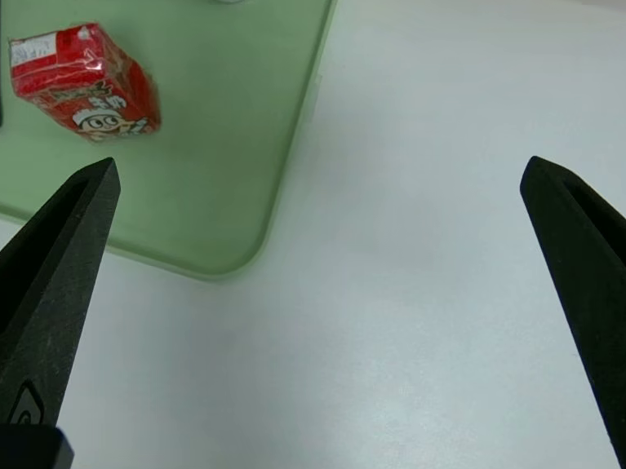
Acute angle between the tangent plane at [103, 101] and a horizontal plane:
84°
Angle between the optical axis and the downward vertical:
3°
